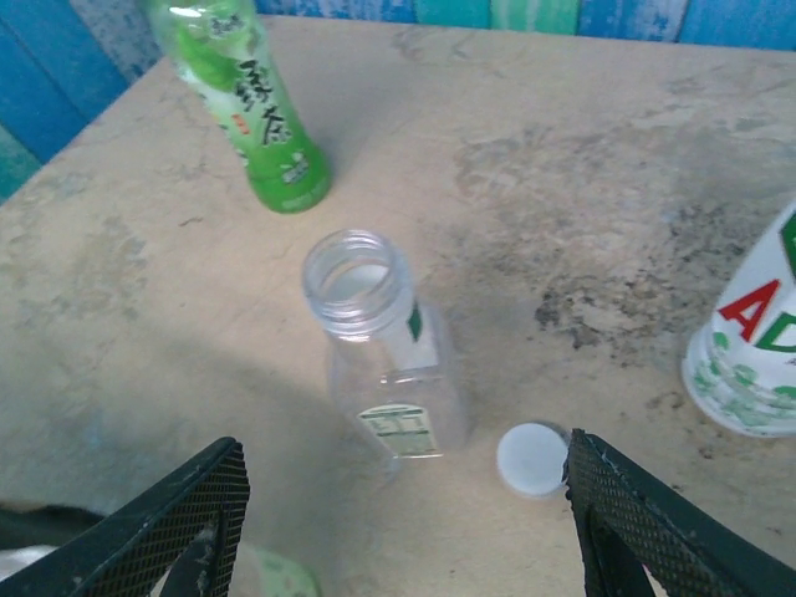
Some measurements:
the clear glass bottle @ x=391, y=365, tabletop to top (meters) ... 0.156
